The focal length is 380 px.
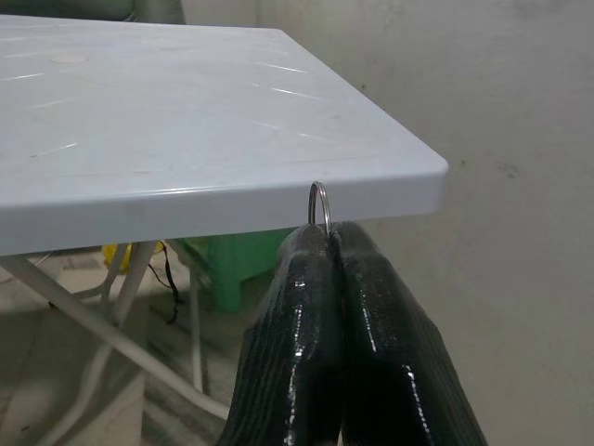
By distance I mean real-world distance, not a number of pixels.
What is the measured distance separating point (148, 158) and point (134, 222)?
6.4 cm

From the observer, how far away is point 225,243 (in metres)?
0.849

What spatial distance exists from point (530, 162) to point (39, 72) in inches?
23.73

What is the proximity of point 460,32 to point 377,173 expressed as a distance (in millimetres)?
295

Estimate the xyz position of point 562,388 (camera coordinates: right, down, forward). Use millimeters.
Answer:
(272, 175, 386)

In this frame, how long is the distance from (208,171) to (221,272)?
0.644 m

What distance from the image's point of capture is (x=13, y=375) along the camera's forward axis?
33.79 inches

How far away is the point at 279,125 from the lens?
0.377m

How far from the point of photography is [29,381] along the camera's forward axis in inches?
33.52

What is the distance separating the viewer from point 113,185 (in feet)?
0.877

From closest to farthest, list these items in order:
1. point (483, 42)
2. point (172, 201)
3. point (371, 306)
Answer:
point (371, 306)
point (172, 201)
point (483, 42)

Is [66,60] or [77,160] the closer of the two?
[77,160]

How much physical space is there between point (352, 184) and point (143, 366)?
0.527 meters

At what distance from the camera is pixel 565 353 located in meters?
0.379

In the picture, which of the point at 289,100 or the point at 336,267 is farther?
the point at 289,100

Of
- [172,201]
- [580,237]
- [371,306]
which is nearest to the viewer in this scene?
[371,306]

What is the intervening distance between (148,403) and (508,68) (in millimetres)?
918

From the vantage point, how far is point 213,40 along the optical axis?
760mm

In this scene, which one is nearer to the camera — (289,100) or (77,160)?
(77,160)

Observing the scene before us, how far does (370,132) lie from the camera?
375 mm

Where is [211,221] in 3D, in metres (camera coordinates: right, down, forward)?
(-0.067, 0.001, 0.282)

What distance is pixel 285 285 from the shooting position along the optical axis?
0.068 meters

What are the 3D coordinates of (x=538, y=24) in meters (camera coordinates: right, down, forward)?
(0.234, -0.191, 0.364)
